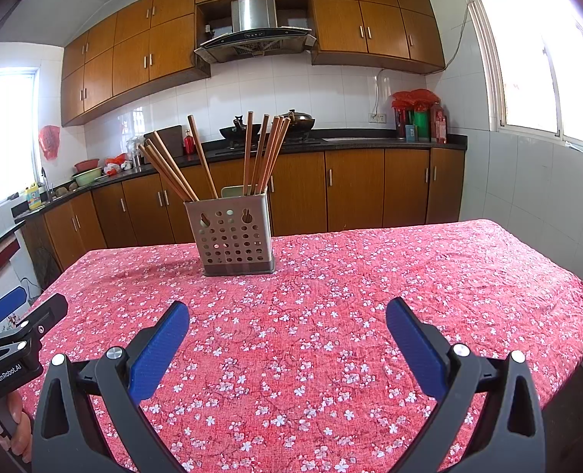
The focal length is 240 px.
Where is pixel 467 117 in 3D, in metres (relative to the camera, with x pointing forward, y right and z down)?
(1.244, 1.331, -0.889)

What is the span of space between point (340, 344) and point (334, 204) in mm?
1358

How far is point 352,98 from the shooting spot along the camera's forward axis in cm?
172.3

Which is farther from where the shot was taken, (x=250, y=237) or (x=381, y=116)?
(x=381, y=116)

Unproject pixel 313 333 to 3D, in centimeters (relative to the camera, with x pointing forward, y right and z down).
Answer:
(26.8, 2.6, 11.6)

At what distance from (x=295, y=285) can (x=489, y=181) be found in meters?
1.66

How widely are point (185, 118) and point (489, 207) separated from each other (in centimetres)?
251.1

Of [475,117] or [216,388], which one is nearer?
[216,388]

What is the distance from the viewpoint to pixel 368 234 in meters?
0.51

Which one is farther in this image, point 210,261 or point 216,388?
point 210,261

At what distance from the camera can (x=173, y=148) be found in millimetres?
1771

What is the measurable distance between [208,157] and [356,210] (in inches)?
40.84

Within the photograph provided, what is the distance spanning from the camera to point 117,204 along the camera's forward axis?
1.47 m

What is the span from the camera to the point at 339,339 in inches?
10.04

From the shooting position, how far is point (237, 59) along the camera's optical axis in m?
1.55

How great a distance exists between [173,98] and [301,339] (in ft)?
7.25

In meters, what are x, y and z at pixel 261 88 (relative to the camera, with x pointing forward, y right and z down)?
(1.677, -0.244, -1.222)

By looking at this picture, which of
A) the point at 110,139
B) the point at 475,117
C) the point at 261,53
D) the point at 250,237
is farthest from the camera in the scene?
the point at 110,139

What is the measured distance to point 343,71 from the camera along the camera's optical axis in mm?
1627

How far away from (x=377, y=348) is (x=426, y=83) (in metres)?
2.40

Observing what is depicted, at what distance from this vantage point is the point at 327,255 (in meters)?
0.44

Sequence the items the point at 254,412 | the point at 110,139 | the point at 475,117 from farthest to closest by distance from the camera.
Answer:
the point at 110,139, the point at 475,117, the point at 254,412

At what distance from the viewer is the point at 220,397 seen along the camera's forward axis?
0.618 feet
